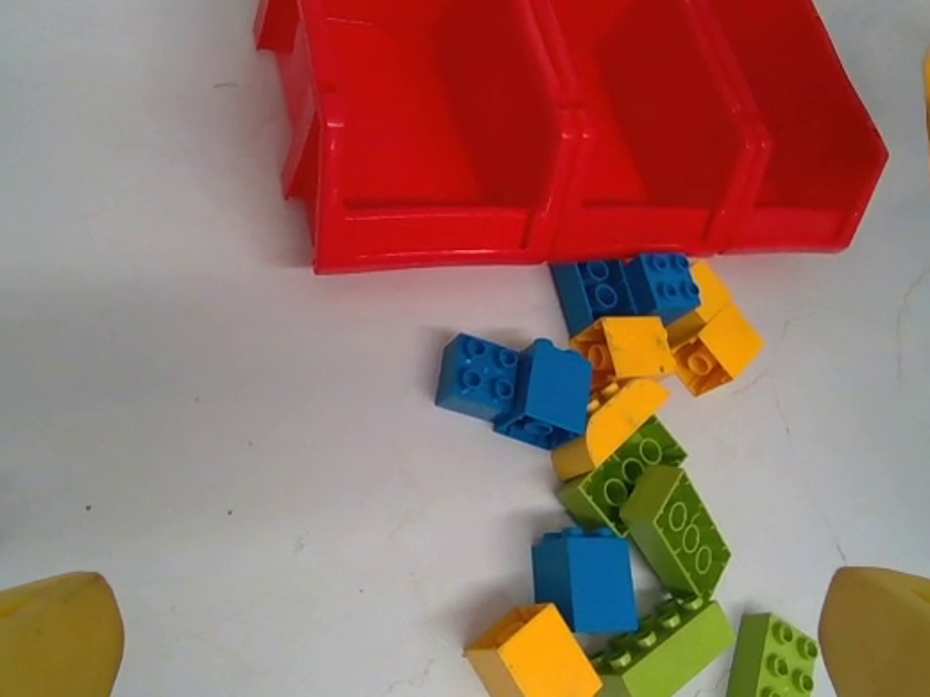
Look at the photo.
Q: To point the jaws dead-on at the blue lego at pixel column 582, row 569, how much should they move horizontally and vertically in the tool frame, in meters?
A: 0.050 metres right, 0.140 metres down
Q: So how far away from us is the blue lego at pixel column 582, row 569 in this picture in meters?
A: 0.294 metres
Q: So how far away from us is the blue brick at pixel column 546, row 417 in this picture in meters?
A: 0.315 metres
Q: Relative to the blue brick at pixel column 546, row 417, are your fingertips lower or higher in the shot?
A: lower
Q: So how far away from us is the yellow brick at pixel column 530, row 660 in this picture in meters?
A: 0.271 metres
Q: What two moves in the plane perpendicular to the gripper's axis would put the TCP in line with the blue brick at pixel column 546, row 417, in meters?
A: 0.037 metres right, 0.093 metres down
